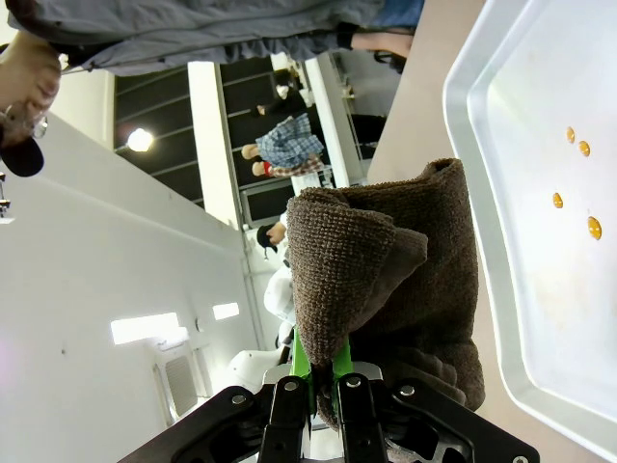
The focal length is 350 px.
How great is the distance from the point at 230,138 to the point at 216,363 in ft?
11.688

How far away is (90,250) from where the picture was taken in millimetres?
2129

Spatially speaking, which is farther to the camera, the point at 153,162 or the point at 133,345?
the point at 153,162

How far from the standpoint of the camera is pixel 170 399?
2566 mm

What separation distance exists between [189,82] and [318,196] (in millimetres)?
6256

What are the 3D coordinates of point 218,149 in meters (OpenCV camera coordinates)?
(-1.445, -1.434, 5.433)

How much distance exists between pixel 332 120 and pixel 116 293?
1948 mm

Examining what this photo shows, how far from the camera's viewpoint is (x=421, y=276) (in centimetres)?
13.2

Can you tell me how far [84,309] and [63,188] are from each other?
0.808m

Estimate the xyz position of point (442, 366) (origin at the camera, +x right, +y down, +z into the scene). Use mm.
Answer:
(56, 53, 133)

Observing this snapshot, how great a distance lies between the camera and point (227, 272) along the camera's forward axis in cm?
507.4

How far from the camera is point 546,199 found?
25.1 centimetres

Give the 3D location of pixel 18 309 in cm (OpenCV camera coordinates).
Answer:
(-150.2, 36.4, 135.8)

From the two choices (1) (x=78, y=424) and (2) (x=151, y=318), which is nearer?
(1) (x=78, y=424)

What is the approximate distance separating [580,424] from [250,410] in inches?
11.15

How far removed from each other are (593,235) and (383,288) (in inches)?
7.86

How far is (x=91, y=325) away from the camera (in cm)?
194.5

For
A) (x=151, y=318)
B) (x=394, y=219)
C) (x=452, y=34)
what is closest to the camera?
(x=394, y=219)

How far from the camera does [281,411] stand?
0.090m

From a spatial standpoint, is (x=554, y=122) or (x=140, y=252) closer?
(x=554, y=122)

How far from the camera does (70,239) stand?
1939mm

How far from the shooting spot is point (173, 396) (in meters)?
2.671

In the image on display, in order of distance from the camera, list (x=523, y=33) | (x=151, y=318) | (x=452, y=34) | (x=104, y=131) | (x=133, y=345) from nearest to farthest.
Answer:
(x=523, y=33) < (x=452, y=34) < (x=133, y=345) < (x=151, y=318) < (x=104, y=131)
